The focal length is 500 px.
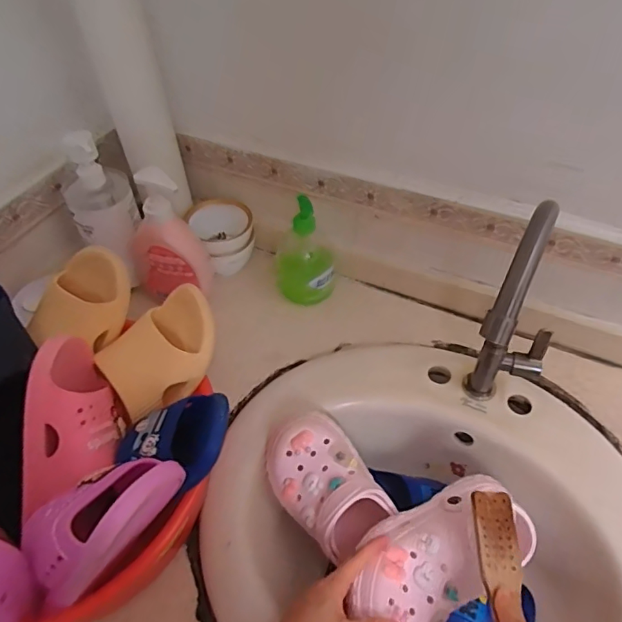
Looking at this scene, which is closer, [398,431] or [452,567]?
[452,567]

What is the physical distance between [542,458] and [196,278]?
1.630 feet

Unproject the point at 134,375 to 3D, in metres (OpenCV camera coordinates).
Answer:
(-0.178, 0.066, 0.521)

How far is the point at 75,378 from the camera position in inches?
18.53

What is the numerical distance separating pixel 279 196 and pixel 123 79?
0.248 m

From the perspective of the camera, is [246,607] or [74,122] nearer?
[246,607]

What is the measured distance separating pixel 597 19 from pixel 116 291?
614 mm

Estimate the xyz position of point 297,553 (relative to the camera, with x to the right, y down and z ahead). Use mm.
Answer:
(-14, 272, 560)

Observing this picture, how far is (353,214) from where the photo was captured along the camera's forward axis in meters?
0.718

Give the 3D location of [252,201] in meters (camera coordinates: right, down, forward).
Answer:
(-0.089, -0.168, 0.786)

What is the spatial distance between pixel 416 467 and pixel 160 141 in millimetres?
574

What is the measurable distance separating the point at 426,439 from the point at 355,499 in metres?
0.166

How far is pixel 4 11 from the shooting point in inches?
29.80

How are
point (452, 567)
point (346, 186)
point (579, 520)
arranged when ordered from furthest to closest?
point (346, 186) > point (579, 520) > point (452, 567)

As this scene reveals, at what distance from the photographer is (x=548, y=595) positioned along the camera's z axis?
0.526m

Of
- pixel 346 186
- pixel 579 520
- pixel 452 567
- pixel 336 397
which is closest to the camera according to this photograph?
pixel 452 567

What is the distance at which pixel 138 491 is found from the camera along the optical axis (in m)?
0.338

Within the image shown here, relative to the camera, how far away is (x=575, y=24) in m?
0.570

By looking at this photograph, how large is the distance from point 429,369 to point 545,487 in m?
0.192

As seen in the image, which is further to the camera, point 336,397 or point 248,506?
point 336,397

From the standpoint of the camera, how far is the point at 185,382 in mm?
518

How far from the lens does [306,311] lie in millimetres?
759

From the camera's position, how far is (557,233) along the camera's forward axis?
59.4cm
